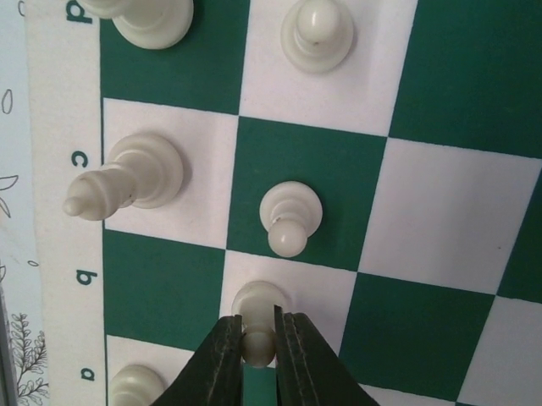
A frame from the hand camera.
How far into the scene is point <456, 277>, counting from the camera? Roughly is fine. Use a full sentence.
From the lens, point <456, 277> is about 10 centimeters away.
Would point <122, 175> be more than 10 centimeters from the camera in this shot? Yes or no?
no
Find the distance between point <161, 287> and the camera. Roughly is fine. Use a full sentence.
The z-distance from the camera to point <161, 287> is 11 centimeters.
